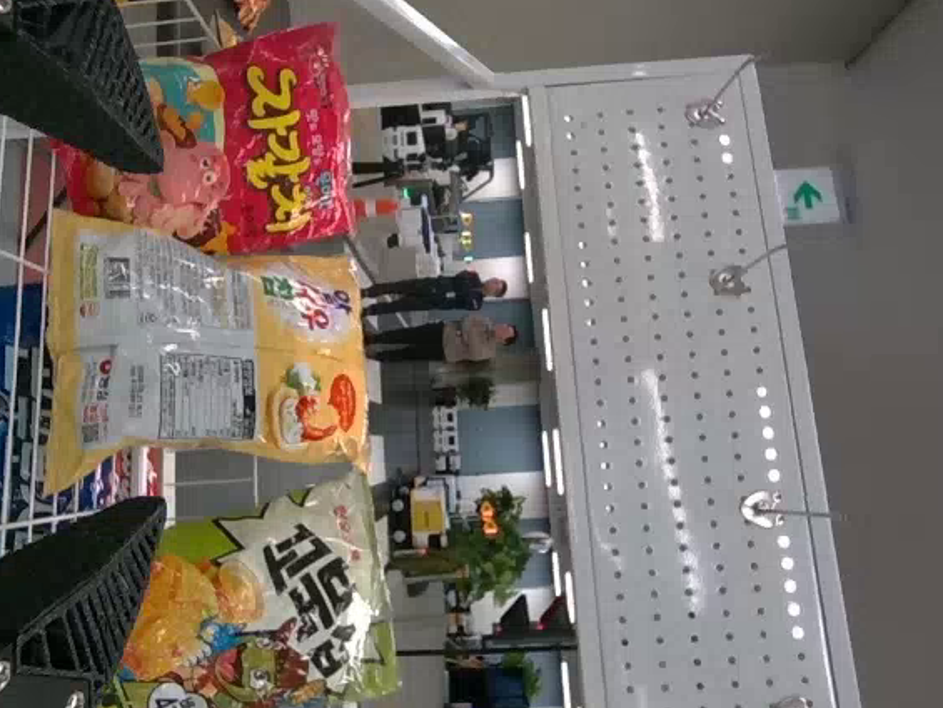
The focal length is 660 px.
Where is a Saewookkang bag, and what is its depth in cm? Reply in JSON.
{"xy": [181, 348], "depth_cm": 43.3}
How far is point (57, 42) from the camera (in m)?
0.10
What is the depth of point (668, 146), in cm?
53.7
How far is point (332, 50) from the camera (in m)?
0.53
